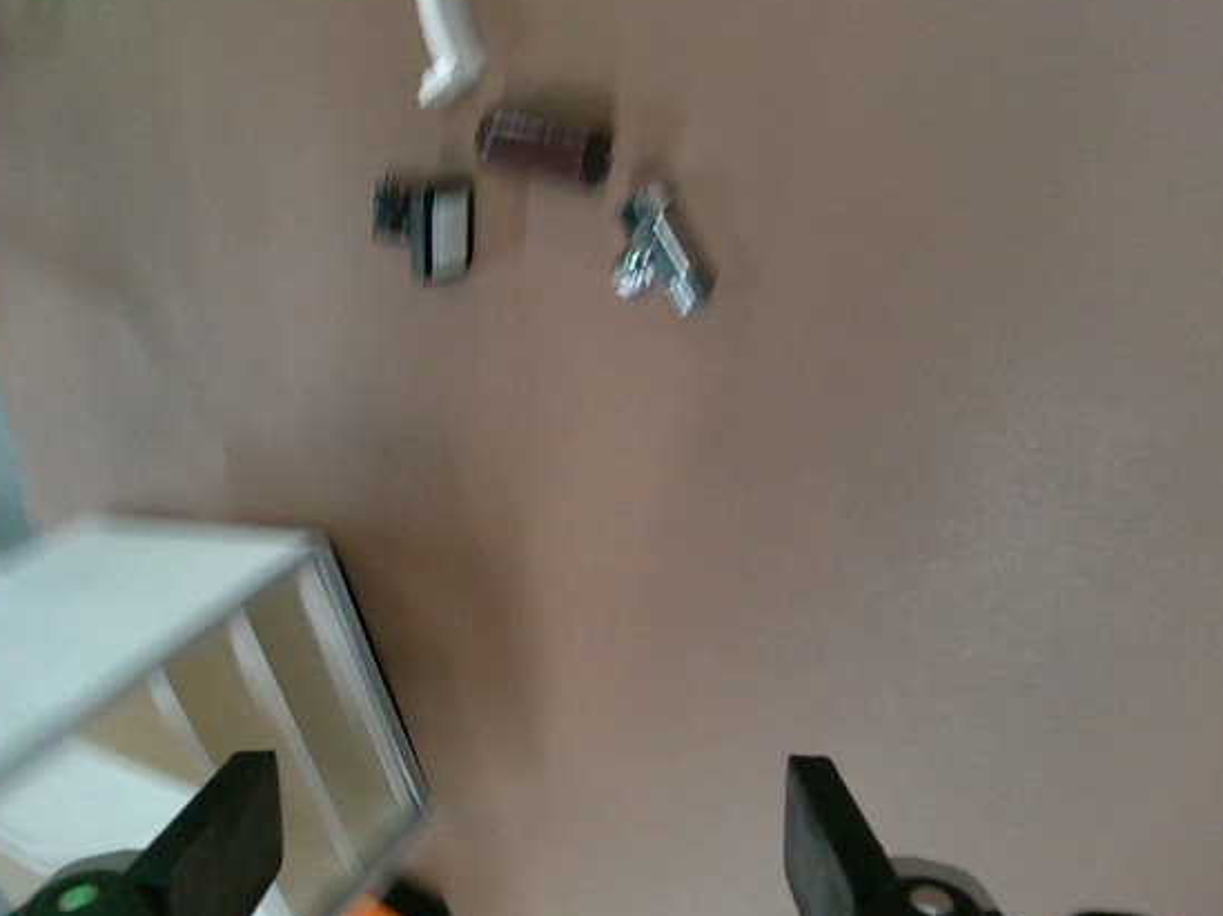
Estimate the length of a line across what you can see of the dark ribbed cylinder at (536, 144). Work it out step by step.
Physical span ≈ 6.7 cm
Endpoints: (476, 132), (612, 160)
Apparent span = √((612 − 476)² + (160 − 132)²) = 139 px
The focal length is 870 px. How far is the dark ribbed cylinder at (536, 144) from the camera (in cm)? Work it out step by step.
Distance = focal length × physical span / apparent span = 870 × 6.7 / 139 = 41.9 cm
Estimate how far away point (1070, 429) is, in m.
0.36
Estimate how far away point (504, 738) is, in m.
0.65
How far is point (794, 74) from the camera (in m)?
0.36
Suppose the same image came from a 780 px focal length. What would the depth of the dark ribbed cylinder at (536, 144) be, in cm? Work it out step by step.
Distance = focal length × physical span / apparent span = 780 × 6.7 / 139 = 37.6 cm
